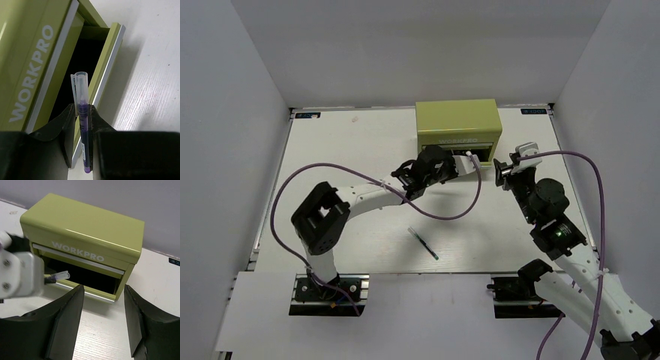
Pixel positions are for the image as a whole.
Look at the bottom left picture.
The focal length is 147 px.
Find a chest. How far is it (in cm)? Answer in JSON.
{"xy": [84, 228], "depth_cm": 33.0}
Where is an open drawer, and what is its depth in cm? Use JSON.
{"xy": [87, 279], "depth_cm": 46.7}
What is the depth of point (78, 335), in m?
0.384
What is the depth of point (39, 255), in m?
0.407
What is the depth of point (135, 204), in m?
0.571
